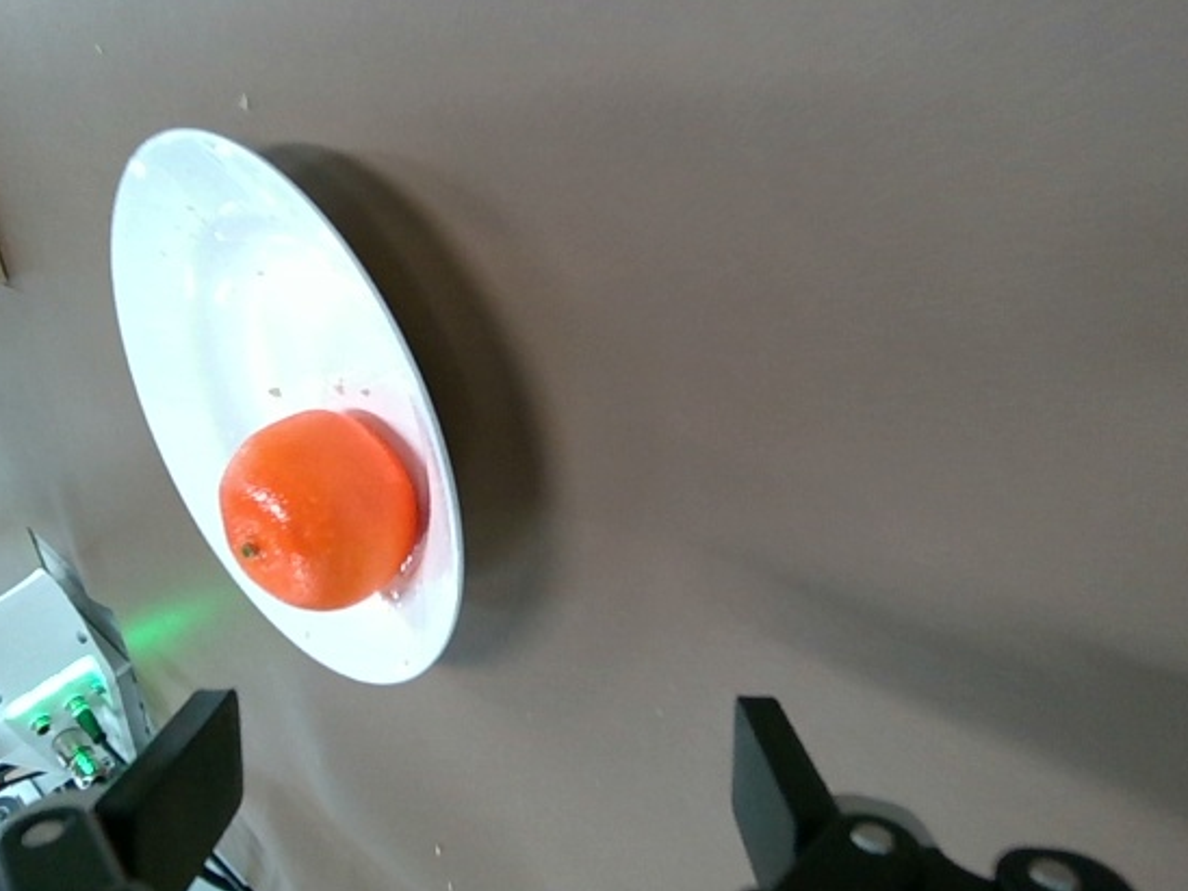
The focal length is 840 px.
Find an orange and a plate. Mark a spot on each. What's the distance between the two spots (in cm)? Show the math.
Orange: pixel (319, 504), depth ≈ 28.4 cm
Plate: pixel (256, 324), depth ≈ 35.5 cm
Difference across the image ≈ 8.2 cm
Depth difference = 35.5 − 28.4 = 7.1 cm
Straight-line distance = √(difference across the image² + depth difference²) = √(8.2² + 7.1²) = 10.8 cm
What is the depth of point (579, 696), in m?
0.30
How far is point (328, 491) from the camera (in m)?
0.29
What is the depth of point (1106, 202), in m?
0.15
